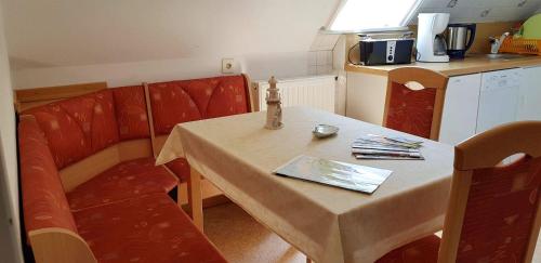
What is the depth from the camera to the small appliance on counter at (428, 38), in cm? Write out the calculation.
Edge pixels: (432, 12), (432, 62)
True size parallel to the image plane ≈ 39.0 cm
Size in the image = 62 - 12 = 50 px
Focal length ≈ 420 px
Depth = focal length × true size / size in the image = 420 × 39.0 / 50 = 327.6 cm
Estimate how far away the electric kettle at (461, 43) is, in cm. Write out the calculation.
Edge pixels: (461, 23), (461, 58)
True size parallel to the image plane ≈ 29.8 cm
Size in the image = 58 - 23 = 35 px
Depth = focal length × true size / size in the image = 420 × 29.8 / 35 = 357.6 cm
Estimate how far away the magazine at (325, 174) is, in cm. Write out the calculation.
Edge pixels: (283, 165), (383, 182)
True size parallel to the image plane ≈ 32.4 cm
Size in the image = √((383 - 283)² + (182 - 165)²) = 101 px
Depth = focal length × true size / size in the image = 420 × 32.4 / 101 = 134.7 cm
